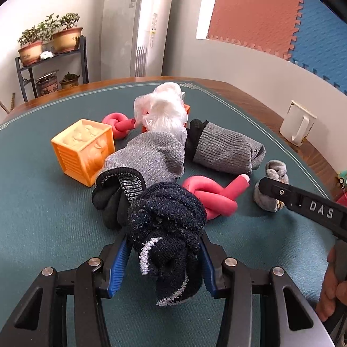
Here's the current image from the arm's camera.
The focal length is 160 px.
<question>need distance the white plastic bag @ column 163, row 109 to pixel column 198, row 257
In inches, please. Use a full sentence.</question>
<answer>In the real scene, the white plastic bag @ column 163, row 109 and pixel column 198, row 257 are separated by 5.8 in, point to point.</answer>
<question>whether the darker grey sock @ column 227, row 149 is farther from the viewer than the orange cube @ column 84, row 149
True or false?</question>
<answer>True</answer>
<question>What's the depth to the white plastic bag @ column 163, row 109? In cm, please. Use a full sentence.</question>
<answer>The white plastic bag @ column 163, row 109 appears at a camera distance of 17.0 cm.</answer>
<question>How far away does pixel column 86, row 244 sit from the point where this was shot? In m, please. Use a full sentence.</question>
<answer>From the viewpoint of this photo, pixel column 86, row 244 is 0.127 m away.</answer>
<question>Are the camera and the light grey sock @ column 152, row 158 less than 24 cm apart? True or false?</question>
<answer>True</answer>
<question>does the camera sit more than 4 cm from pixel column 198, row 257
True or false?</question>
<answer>True</answer>
